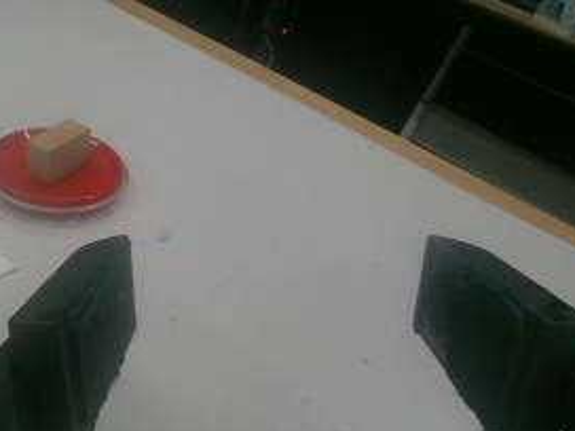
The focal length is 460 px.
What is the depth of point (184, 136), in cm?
35.8
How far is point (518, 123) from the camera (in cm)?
142.2
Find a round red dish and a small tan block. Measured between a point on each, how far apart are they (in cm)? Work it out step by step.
Round red dish: at (83, 193), depth ≈ 25.2 cm
Small tan block: at (58, 144), depth ≈ 23.9 cm
Offset in the image plane ≈ 2.5 cm
Depth offset = 25.2 - 23.9 = 1.3 cm
Straight-line distance = √(offset in the image plane² + depth offset²) = √(2.5² + 1.3²) = 2.8 cm
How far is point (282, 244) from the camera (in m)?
0.291
